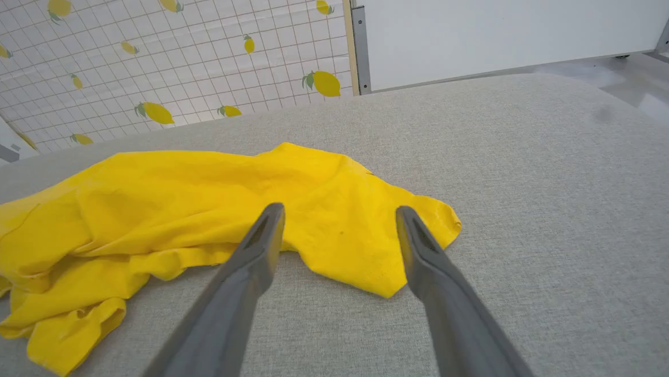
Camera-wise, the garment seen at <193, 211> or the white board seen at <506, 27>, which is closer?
garment

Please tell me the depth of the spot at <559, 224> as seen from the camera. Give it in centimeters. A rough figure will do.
20

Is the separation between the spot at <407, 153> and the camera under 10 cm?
no

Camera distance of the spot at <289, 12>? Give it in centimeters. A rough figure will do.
75

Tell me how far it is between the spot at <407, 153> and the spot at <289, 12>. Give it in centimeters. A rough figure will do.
68

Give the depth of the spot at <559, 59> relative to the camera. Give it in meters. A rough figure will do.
1.03

